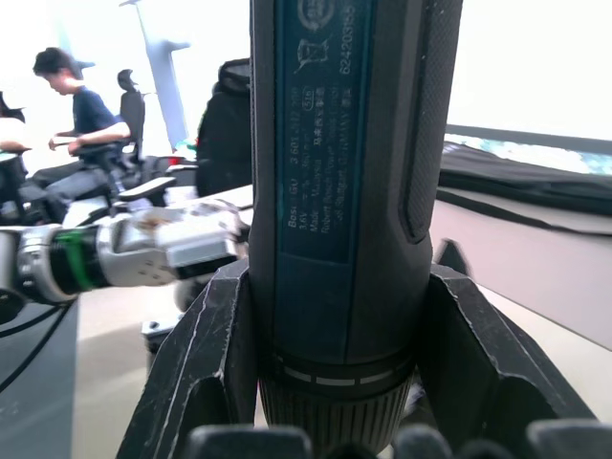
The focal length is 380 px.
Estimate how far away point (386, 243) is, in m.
0.064
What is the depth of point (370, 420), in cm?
7.9
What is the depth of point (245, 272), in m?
0.081
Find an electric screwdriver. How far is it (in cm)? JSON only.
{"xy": [356, 72], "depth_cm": 5.7}
